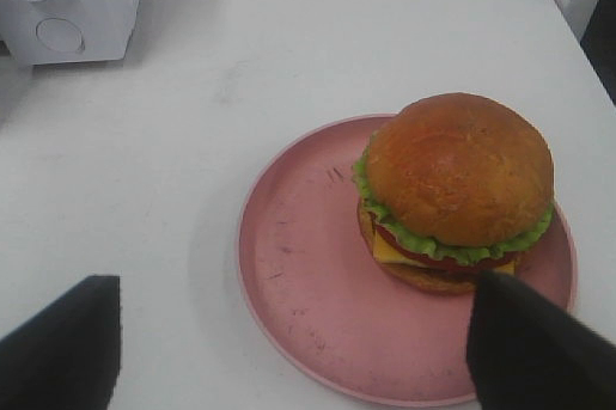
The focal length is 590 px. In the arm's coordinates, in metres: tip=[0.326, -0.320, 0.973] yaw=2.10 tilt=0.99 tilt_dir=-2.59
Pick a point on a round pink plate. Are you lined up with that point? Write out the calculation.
Round pink plate: at (308, 280)
Spot straight below the gripper: below the picture
Gap right in the picture: about 0.007 m
Gap up in the picture: about 0.115 m
Picture right, in the arm's axes = (cos(yaw), sin(yaw)) = (cos(2.10), sin(2.10)) = (-0.505, 0.863)
Picture up, in the arm's axes = (-sin(yaw), cos(yaw)) = (-0.863, -0.505)
Move = gap right * picture right + gap up * picture up = 0.007 * (-0.505, 0.863) + 0.115 * (-0.863, -0.505) = (-0.103, -0.052) m
Target = tip + move = (0.326, -0.320) + (-0.103, -0.052) = (0.223, -0.372) m
Length of the move = sqrt((-0.103)^2 + (-0.052)^2) = 0.115 m
Lined up (within 0.02 m)? 0.115 >= 0.02, so no
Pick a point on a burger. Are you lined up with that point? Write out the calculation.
Burger: at (457, 190)
Spot straight below the gripper: below the picture
Gap right in the picture: about 0.086 m
Gap up in the picture: about 0.127 m
Picture right, in the arm's axes = (cos(yaw), sin(yaw)) = (cos(2.10), sin(2.10)) = (-0.505, 0.863)
Picture up, in the arm's axes = (-sin(yaw), cos(yaw)) = (-0.863, -0.505)
Move = gap right * picture right + gap up * picture up = 0.086 * (-0.505, 0.863) + 0.127 * (-0.863, -0.505) = (-0.153, 0.010) m
Target = tip + move = (0.326, -0.320) + (-0.153, 0.010) = (0.173, -0.310) m
Length of the move = sqrt((-0.153)^2 + 0.010^2) = 0.153 m
Lined up (within 0.02 m)? 0.153 >= 0.02, so no
